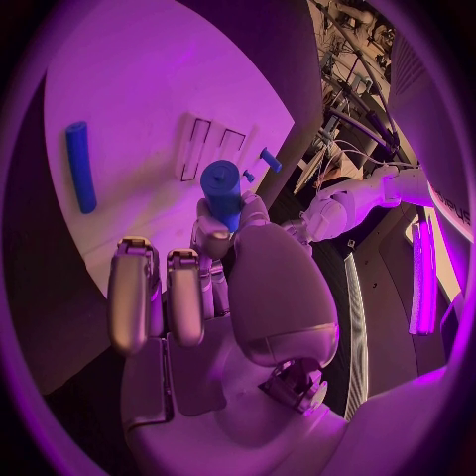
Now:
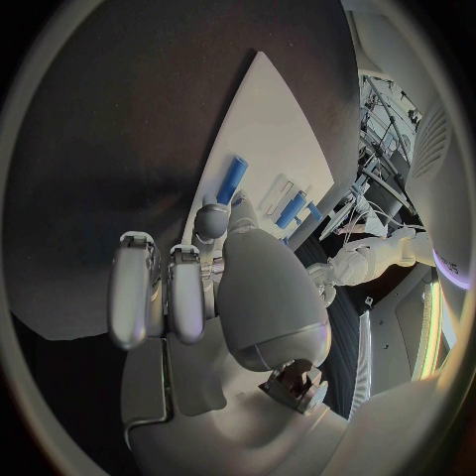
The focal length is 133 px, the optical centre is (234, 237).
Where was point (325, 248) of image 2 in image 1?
[302, 201]
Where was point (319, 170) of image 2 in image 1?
[265, 102]
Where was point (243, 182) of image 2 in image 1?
[118, 154]
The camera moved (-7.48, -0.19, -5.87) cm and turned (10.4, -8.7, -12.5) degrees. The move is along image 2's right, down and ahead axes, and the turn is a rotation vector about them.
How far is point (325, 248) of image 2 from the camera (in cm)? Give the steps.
In image 1: (302, 201)
Lens distortion: too large to triangulate
Depth ~ 225.8 cm
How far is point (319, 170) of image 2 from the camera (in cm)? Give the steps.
In image 1: (265, 102)
Lens distortion: too large to triangulate
Depth ~ 22.5 cm
